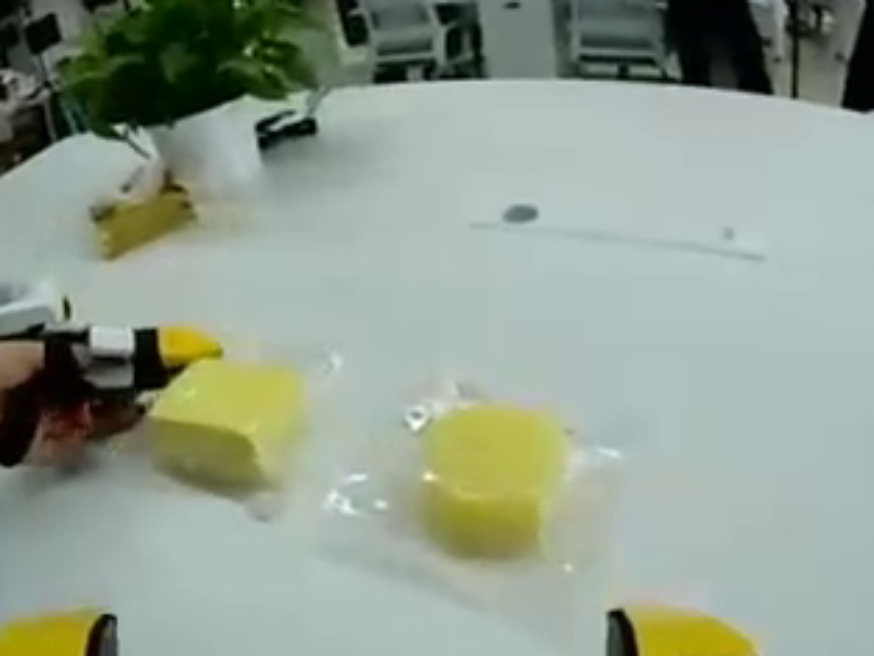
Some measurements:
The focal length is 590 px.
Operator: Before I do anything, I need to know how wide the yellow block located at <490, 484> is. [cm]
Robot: 7.1 cm
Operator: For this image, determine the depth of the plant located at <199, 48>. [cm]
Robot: It's 66.0 cm away.
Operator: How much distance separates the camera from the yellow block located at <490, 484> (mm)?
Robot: It's roughly 288 mm from the lens.
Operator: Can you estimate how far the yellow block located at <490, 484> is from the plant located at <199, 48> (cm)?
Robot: Looks like 65.3 cm.
